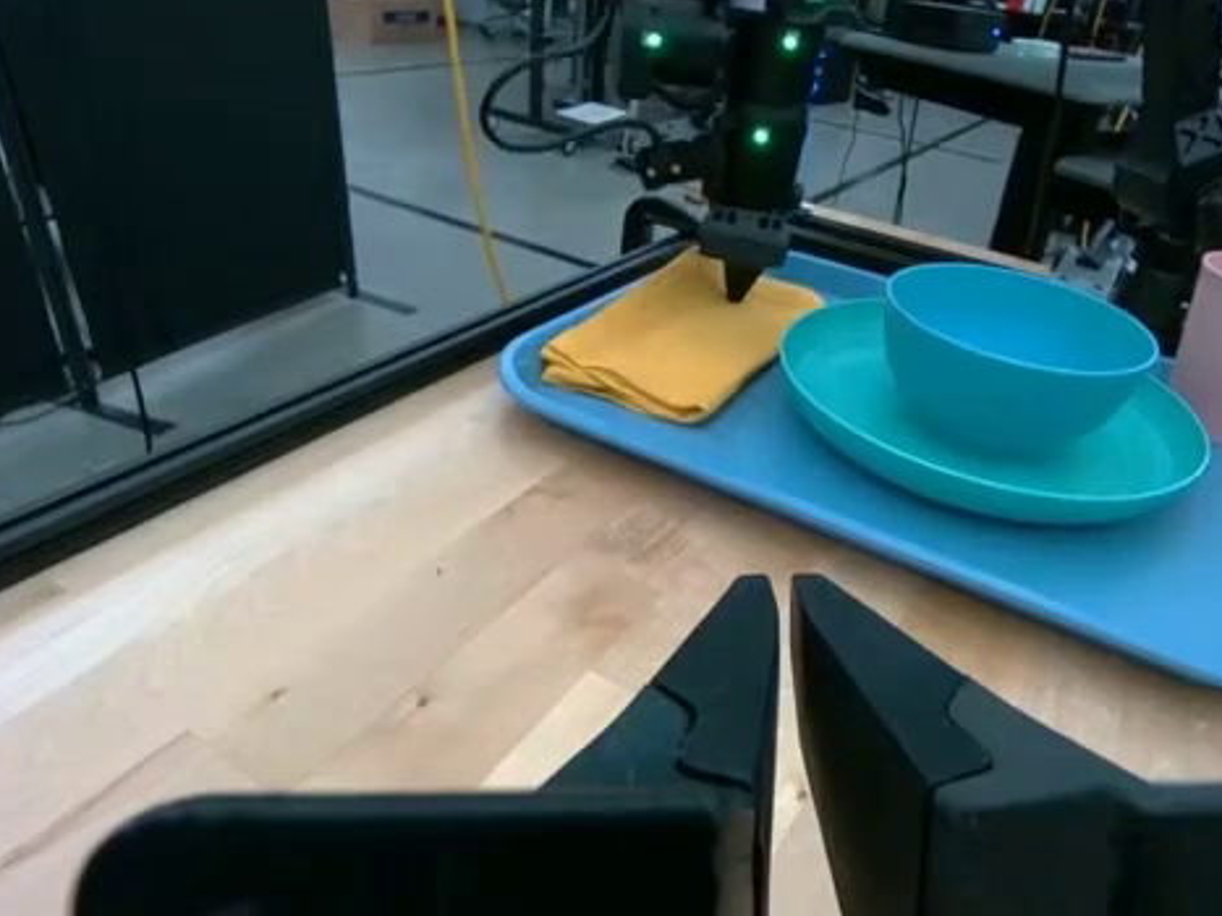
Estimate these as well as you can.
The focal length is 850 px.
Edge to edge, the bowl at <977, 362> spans 0.123 m.
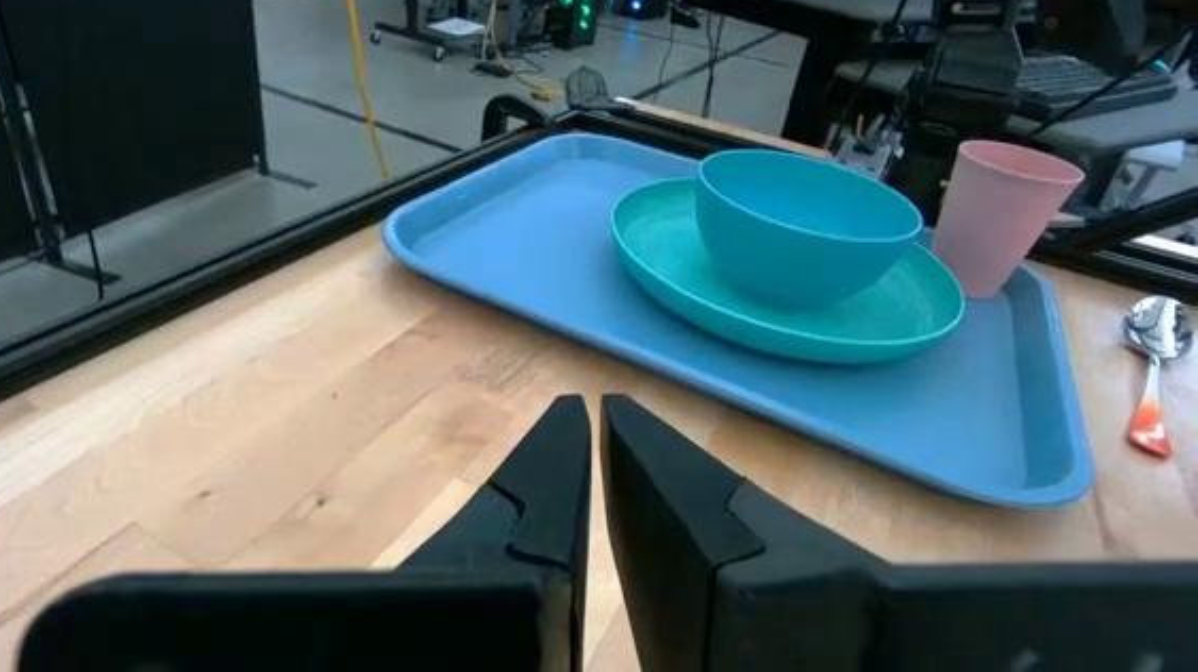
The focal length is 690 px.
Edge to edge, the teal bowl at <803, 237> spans 0.127 m.
